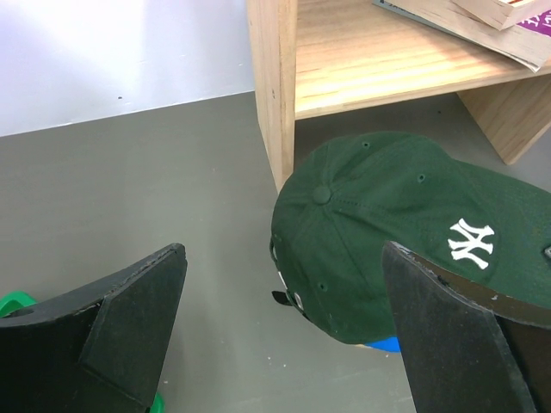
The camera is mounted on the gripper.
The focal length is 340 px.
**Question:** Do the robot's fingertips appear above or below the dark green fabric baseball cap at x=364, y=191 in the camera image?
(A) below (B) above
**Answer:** A

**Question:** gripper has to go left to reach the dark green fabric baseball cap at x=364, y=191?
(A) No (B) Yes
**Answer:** A

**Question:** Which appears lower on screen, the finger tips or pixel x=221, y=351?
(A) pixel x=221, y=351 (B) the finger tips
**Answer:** A

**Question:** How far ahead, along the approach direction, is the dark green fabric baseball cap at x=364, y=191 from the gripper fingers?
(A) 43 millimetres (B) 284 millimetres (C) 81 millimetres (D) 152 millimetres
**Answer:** C

